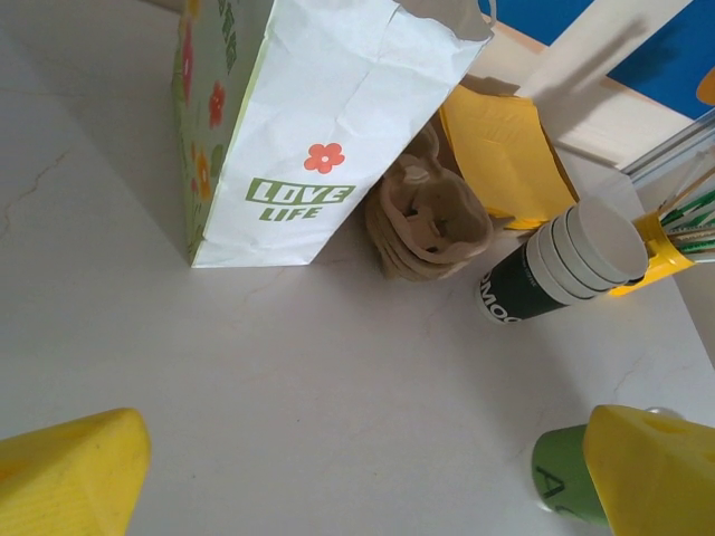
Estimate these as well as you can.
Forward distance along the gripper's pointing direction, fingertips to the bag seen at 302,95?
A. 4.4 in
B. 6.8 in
B
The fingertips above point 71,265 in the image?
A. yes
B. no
B
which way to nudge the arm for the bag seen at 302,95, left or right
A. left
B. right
A
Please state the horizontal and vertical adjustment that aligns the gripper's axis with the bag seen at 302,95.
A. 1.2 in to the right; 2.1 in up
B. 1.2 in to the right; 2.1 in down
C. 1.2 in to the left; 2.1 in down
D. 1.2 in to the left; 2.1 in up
D
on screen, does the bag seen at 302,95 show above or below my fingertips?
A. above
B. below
A
